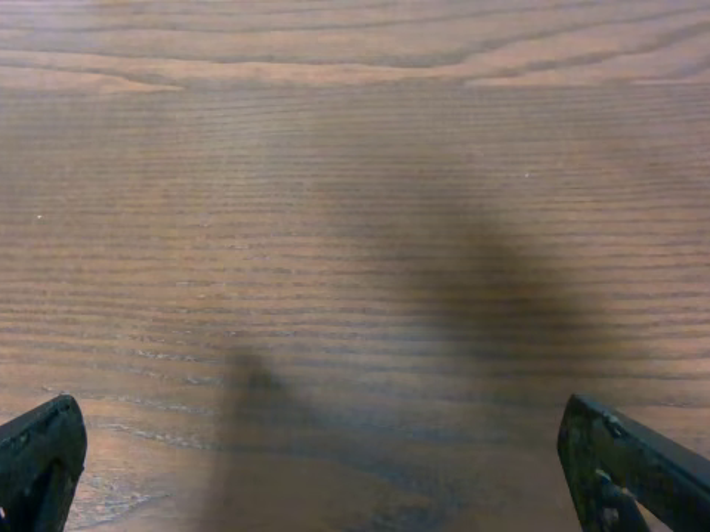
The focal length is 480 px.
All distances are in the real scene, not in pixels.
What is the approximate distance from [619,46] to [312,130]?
160mm

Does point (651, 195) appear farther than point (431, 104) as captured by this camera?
No

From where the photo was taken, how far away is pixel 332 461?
0.145m

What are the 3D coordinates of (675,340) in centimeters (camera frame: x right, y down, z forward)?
(10.5, 2.5, 16.7)

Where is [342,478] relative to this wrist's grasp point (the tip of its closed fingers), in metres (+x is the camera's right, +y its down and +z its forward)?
(0.005, 0.028, 0.048)

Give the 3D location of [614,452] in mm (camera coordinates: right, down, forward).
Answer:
(42, 31, 82)

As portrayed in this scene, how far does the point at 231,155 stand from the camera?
20.7 cm

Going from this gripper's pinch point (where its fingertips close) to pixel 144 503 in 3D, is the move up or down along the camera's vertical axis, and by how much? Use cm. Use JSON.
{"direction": "down", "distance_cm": 3.6}

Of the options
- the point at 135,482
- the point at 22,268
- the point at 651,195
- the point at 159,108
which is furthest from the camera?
the point at 159,108

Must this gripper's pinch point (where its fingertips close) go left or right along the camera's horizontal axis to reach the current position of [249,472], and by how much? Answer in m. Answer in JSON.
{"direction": "left", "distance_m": 0.023}

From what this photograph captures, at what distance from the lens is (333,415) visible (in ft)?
0.498

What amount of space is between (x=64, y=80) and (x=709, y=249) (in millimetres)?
298

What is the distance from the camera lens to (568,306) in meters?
0.173

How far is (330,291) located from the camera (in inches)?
6.85

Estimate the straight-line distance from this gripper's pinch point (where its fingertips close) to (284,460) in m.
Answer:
0.057

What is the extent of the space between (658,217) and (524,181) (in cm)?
5.1

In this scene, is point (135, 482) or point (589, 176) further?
point (589, 176)

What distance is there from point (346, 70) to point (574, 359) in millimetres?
167

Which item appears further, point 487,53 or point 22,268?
point 487,53

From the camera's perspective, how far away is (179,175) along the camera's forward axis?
7.94 inches

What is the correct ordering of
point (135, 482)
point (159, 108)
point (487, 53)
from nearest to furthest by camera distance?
point (135, 482), point (159, 108), point (487, 53)

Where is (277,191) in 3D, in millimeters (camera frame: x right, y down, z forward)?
(-33, -31, 198)

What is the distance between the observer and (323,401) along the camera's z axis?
15.4 cm

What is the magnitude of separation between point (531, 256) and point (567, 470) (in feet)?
0.325

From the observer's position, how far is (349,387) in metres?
0.156

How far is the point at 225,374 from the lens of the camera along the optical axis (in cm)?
15.7

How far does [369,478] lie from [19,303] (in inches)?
5.55
